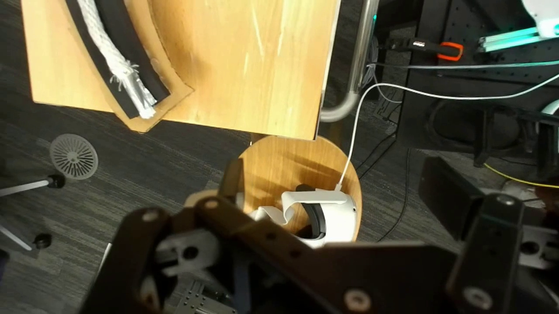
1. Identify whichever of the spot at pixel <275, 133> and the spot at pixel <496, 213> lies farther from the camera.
spot at pixel <275, 133>
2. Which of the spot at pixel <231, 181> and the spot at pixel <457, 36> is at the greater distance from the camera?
spot at pixel <457, 36>
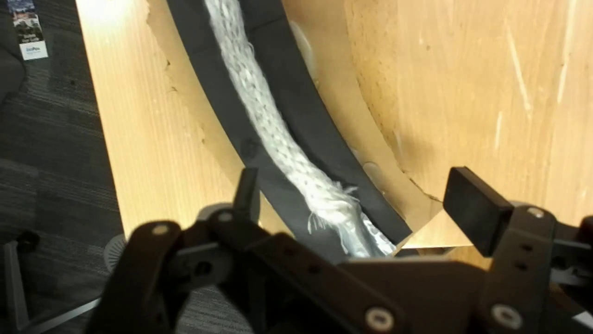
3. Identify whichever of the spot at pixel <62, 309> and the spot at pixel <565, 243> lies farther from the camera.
spot at pixel <62, 309>
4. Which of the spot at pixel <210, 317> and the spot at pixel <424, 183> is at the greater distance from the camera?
spot at pixel <210, 317>
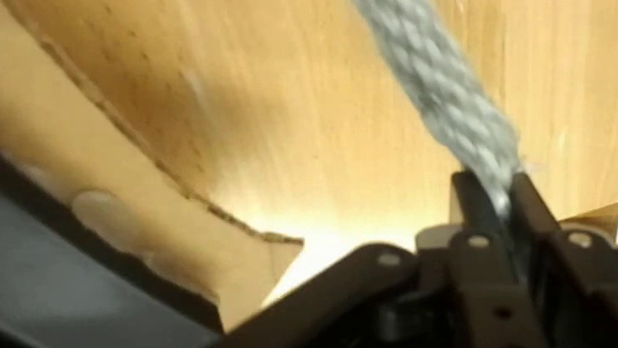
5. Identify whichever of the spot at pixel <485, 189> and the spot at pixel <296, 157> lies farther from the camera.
spot at pixel <296, 157>
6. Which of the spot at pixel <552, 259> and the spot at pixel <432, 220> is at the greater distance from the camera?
spot at pixel <432, 220>
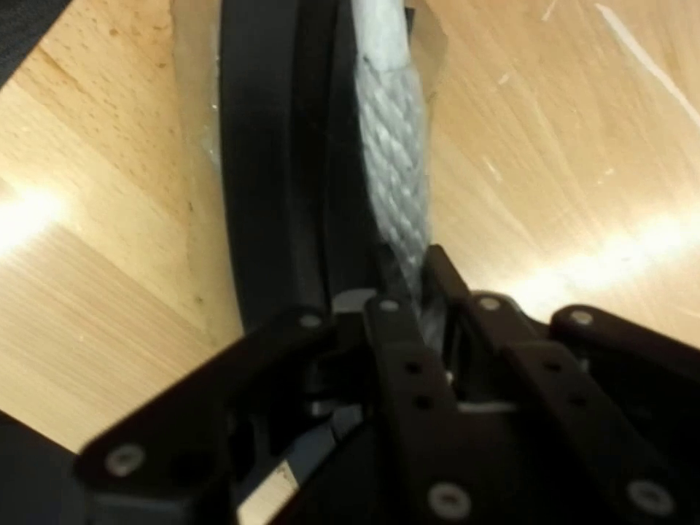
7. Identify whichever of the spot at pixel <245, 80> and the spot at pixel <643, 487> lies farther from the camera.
spot at pixel <245, 80>
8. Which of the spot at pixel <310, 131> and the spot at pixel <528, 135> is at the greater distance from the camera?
spot at pixel <528, 135>
